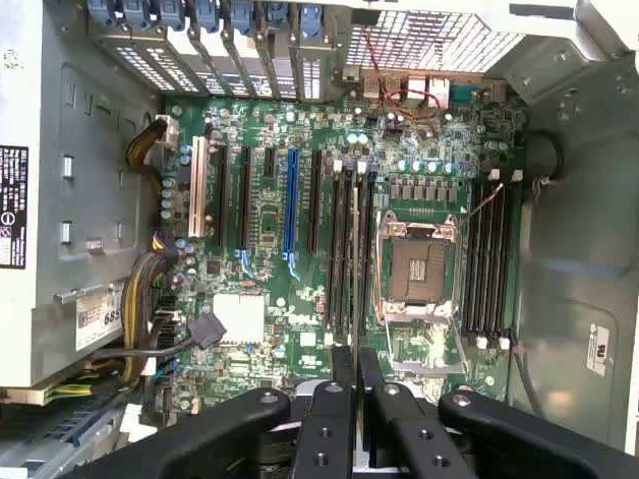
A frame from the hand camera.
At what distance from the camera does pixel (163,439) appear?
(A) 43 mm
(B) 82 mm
(B) 82 mm
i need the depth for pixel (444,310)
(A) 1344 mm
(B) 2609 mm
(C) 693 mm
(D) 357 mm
(D) 357 mm
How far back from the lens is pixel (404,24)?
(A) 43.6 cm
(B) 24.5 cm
(B) 24.5 cm
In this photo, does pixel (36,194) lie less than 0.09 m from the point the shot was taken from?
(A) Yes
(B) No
(B) No
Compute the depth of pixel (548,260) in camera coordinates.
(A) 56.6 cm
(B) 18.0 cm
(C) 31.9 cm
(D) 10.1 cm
(C) 31.9 cm
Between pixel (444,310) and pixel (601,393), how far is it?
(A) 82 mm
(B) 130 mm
(B) 130 mm
